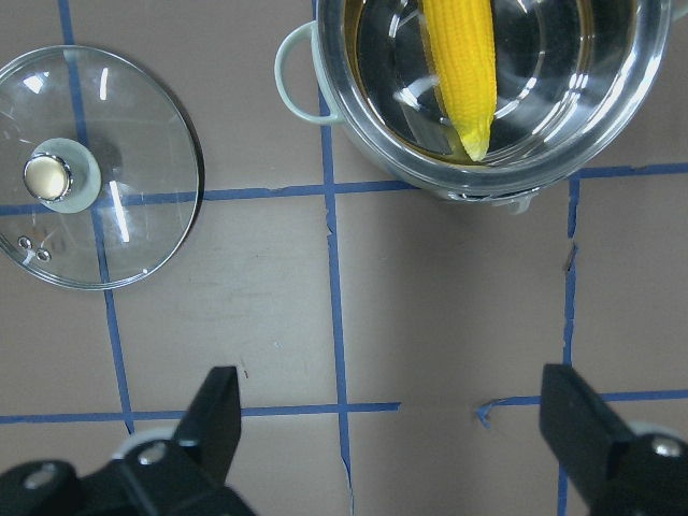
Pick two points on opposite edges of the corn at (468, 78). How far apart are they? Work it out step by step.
Actual size: about 4.2 cm
Edges: (440, 81), (494, 76)
Apparent size = sqrt((494 - 440)^2 + (81 - 76)^2) = 54 px
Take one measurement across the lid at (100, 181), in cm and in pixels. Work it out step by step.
Actual size: about 23.6 cm
Edges: (100, 51), (100, 288)
Apparent size = 288 - 51 = 237 px
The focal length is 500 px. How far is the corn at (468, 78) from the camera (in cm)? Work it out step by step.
Depth = focal length * actual size / apparent size = 500 * 4.2 / 54 = 38.9 cm
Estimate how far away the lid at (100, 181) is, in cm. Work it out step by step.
Depth = focal length * actual size / apparent size = 500 * 23.6 / 237 = 49.8 cm
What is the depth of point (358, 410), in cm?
55.2
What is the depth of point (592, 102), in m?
0.376
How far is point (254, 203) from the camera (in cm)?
50.7
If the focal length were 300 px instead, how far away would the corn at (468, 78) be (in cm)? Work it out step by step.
Depth = focal length * actual size / apparent size = 300 * 4.2 / 54 = 23.3 cm
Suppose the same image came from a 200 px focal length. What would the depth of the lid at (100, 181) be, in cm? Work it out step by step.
Depth = focal length * actual size / apparent size = 200 * 23.6 / 237 = 19.9 cm
